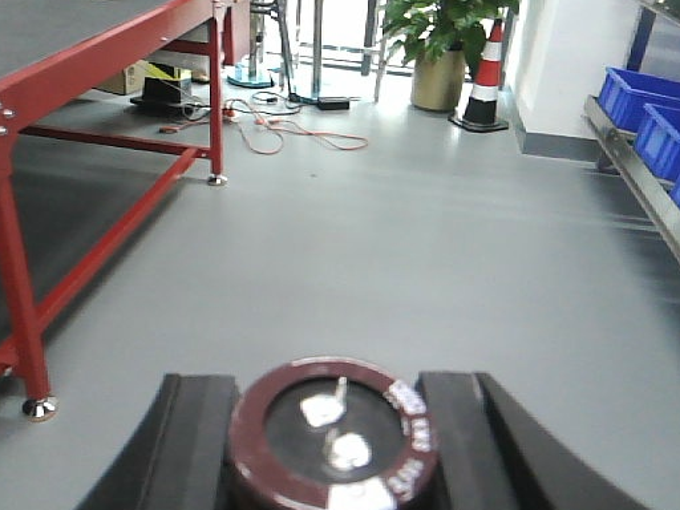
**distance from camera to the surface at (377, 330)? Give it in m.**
About 1.884 meters

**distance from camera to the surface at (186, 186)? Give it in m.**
About 2.609 meters

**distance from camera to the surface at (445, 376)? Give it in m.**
About 0.110 meters

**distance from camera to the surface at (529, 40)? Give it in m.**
About 3.236 meters

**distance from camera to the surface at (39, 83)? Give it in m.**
About 1.295 meters

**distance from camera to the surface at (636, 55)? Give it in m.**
About 2.798 meters

